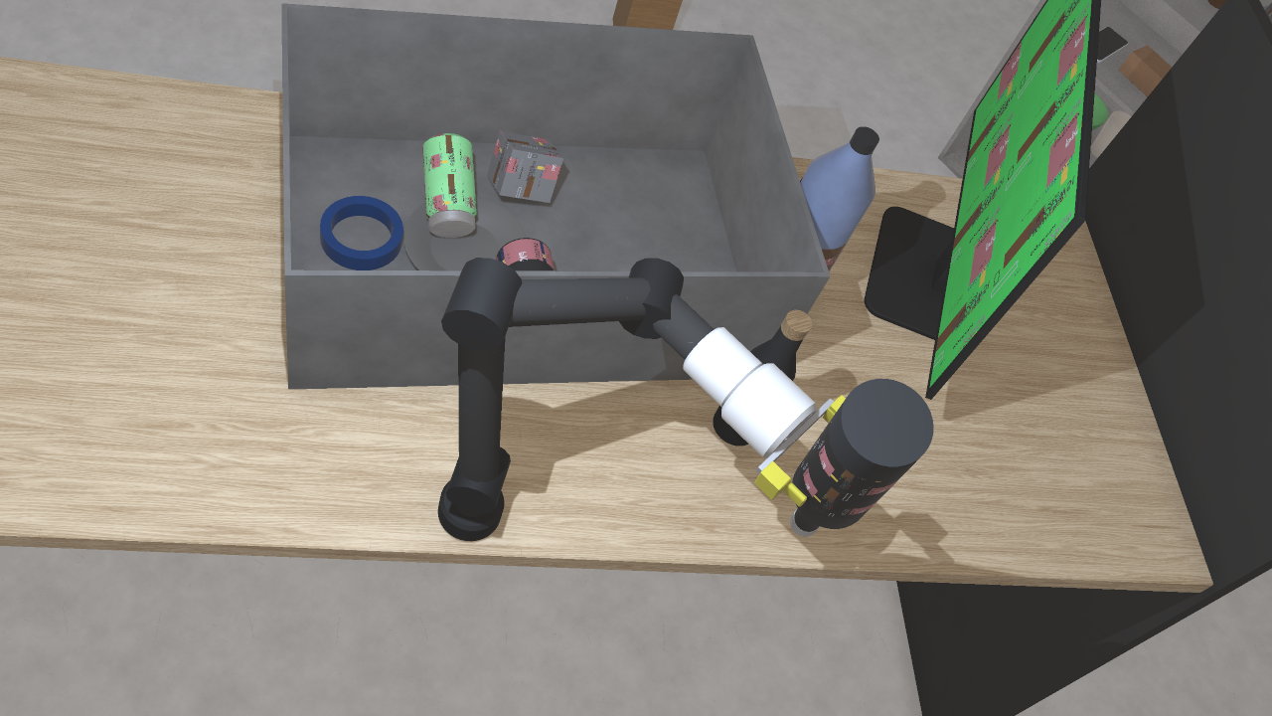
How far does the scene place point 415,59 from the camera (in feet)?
4.723

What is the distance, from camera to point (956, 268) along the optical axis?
4.919ft

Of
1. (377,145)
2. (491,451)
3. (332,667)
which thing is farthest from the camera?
(332,667)

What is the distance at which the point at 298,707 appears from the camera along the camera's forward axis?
1926mm

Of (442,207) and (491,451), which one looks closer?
(491,451)

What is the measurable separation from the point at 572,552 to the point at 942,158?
2143mm

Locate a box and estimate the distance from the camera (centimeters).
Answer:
(525, 167), 148.0 centimeters

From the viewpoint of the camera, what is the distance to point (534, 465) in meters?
1.333

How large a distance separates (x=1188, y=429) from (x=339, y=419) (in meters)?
1.114

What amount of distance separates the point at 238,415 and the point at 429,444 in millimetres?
216

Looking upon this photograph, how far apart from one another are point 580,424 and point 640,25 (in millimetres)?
1781

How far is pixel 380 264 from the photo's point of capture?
142.5cm

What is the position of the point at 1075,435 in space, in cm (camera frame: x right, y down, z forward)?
(60.2, 10.5, 155.2)

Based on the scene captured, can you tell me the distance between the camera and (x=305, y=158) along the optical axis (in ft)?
4.921

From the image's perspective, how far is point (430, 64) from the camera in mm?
1451

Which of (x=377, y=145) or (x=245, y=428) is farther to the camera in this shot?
(x=377, y=145)

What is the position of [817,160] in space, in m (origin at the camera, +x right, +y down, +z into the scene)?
(0.219, -0.239, 1.372)

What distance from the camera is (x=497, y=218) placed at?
150.3cm
